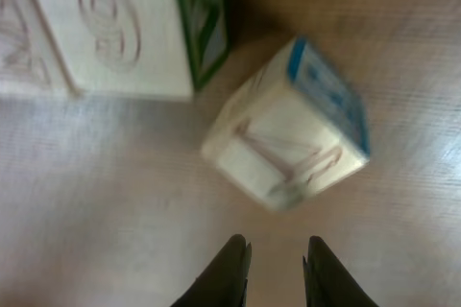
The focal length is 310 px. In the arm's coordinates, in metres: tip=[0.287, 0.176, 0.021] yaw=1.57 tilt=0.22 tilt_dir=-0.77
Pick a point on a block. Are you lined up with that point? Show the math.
Block: at (287, 142)
Going straight down, the gripper lands at: (287, 184)
Gap right in the image: about 0.003 m
Gap up in the image: about 0.041 m
Image right, in the arm's axes = (cos(yaw), sin(yaw)) = (cos(1.57), sin(1.57)) = (0.001, 1.000)
Image up, in the arm's axes = (-sin(yaw), cos(yaw)) = (-1.000, 0.001)
Move = gap right * image right + gap up * image up = 0.003 * (0.001, 1.000) + 0.041 * (-1.000, 0.001) = (-0.041, 0.003) m
Goal = tip + move = (0.287, 0.176) + (-0.041, 0.003) = (0.246, 0.179) m
Distance to move = sqrt((-0.041)^2 + 0.003^2) = 0.041 m
Lined up (within 0.02 m)? 0.041 >= 0.02, so no
